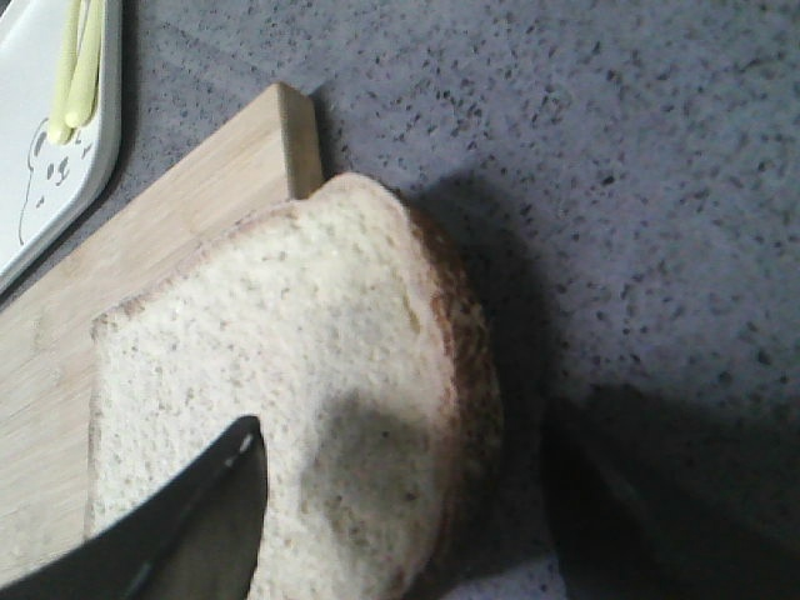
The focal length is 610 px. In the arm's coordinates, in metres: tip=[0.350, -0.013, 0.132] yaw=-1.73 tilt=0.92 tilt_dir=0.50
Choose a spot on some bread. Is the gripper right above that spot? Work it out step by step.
Bread: pixel (329, 321)
Going straight down, the gripper lands at: (414, 454)
Offset right in the image ≈ -0.022 m
Offset up in the image ≈ 0.030 m
Image right, in the arm's axes = (cos(yaw), sin(yaw)) = (cos(-1.73), sin(-1.73)) = (-0.159, -0.987)
Image up, in the arm's axes = (-sin(yaw), cos(yaw)) = (0.987, -0.159)
Move = offset right * image right + offset up * image up = -0.022 * (-0.159, -0.987) + 0.030 * (0.987, -0.159) = (0.033, 0.017) m
Target = tip + move = (0.350, -0.013) + (0.033, 0.017) = (0.383, 0.004) m
Length of the move = sqrt(0.033^2 + 0.017^2) = 0.037 m
Lined up (within 0.02 m)? 0.037 >= 0.02, so no
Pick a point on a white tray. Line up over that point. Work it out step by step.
White tray: pixel (51, 181)
Going straight down, the gripper lands at: (414, 454)
Offset right in the image ≈ -0.283 m
Offset up in the image ≈ 0.168 m
Image right, in the arm's axes = (cos(yaw), sin(yaw)) = (cos(-1.73), sin(-1.73)) = (-0.159, -0.987)
Image up, in the arm's axes = (-sin(yaw), cos(yaw)) = (0.987, -0.159)
Move = offset right * image right + offset up * image up = -0.283 * (-0.159, -0.987) + 0.168 * (0.987, -0.159) = (0.211, 0.253) m
Target = tip + move = (0.350, -0.013) + (0.211, 0.253) = (0.561, 0.240) m
Length of the move = sqrt(0.211^2 + 0.253^2) = 0.329 m
Lined up before moving (within 0.02 m)? 0.329 >= 0.02, so no
